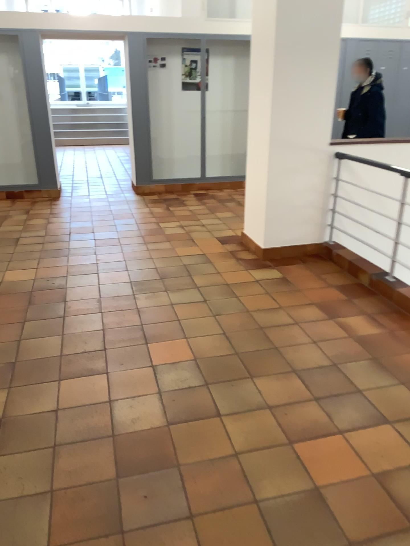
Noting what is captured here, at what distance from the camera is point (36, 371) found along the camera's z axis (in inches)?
99.2

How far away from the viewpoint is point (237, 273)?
385cm

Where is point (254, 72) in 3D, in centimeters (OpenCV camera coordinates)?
(44, -170, 395)

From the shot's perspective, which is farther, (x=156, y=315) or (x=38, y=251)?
(x=38, y=251)

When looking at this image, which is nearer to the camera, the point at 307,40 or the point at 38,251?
the point at 307,40

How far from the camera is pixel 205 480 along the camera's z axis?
1.82 meters

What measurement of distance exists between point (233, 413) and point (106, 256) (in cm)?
243

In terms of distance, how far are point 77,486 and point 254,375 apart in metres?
1.08

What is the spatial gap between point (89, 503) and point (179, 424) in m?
0.54

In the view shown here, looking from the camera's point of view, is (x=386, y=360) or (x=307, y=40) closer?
(x=386, y=360)

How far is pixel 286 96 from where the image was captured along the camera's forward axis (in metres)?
3.70

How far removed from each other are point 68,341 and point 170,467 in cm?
123

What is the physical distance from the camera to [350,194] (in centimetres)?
416

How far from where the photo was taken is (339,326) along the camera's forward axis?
118 inches

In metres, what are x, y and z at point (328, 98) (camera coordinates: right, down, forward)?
(1.05, -1.42, 3.80)

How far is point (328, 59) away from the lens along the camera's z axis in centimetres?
368

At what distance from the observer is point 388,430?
2080 mm

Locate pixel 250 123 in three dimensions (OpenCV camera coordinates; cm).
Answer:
(42, -131, 413)

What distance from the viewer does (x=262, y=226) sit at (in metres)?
4.14

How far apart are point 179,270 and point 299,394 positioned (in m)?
1.82

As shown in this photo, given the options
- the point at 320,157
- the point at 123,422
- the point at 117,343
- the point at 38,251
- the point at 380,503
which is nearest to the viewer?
the point at 380,503

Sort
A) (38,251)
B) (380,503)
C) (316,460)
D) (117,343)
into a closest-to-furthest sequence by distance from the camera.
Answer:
1. (380,503)
2. (316,460)
3. (117,343)
4. (38,251)

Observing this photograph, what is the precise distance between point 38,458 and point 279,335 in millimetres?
1586
